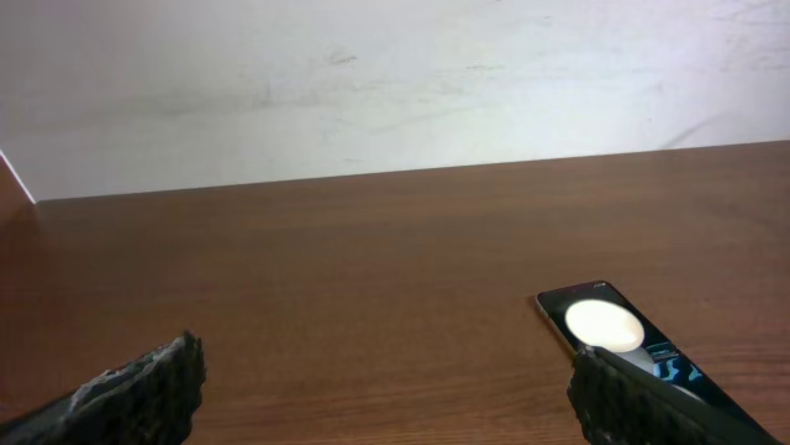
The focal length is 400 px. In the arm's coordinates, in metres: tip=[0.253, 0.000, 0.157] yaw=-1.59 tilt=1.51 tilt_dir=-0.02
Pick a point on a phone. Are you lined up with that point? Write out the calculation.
Phone: pixel (588, 310)
Spot straight below the gripper: below the picture
Offset right in the picture ≈ 0.147 m
Offset up in the picture ≈ 0.189 m
Picture right, in the arm's axes = (cos(yaw), sin(yaw)) = (cos(-1.59), sin(-1.59)) = (-0.019, -1.000)
Picture up, in the arm's axes = (-sin(yaw), cos(yaw)) = (1.000, -0.019)
Move = offset right · picture right + offset up · picture up = 0.147 · (-0.019, -1.000) + 0.189 · (1.000, -0.019) = (0.186, -0.151) m
New position = tip + move = (0.253, 0.000) + (0.186, -0.151) = (0.439, -0.151) m
Length of the move = √(0.186² + (-0.151)²) = 0.240 m
Lined up (within 0.02 m)? 0.240 ≥ 0.02, so no
